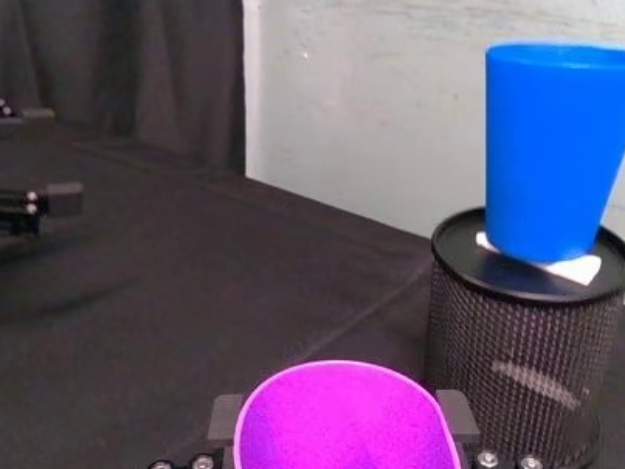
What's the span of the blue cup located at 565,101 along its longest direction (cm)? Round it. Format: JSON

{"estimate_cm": 9}

